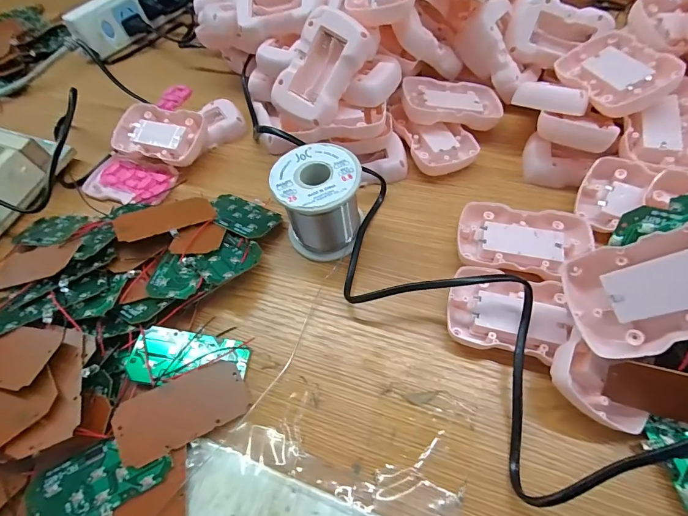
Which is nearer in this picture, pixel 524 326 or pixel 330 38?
pixel 524 326

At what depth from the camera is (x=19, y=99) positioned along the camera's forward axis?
1.566ft

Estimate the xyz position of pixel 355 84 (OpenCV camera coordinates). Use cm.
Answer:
(0.9, -14.0, 30.1)

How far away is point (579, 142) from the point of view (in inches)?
10.91

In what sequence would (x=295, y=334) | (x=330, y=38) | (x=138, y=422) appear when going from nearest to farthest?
1. (x=138, y=422)
2. (x=295, y=334)
3. (x=330, y=38)

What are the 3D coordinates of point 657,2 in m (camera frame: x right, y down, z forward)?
(0.252, -0.206, 0.300)

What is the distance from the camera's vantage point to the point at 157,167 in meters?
0.366

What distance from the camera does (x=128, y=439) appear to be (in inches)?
8.51

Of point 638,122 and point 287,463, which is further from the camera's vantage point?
point 638,122

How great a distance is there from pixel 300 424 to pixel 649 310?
0.196m

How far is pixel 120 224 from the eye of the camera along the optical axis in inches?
11.58

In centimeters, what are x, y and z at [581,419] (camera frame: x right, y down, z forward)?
(13.7, 9.3, 21.5)

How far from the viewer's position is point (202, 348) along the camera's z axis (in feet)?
0.830

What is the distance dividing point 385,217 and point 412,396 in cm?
14.3

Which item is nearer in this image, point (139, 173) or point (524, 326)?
point (524, 326)

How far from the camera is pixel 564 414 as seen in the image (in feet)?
0.720

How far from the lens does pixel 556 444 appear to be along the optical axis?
211 mm

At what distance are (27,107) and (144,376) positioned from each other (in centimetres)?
45.8

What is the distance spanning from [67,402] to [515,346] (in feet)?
0.872

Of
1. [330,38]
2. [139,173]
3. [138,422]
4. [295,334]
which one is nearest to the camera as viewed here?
[138,422]

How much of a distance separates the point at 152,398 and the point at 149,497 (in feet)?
0.171

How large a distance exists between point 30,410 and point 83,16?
482 mm

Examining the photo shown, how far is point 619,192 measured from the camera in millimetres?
269
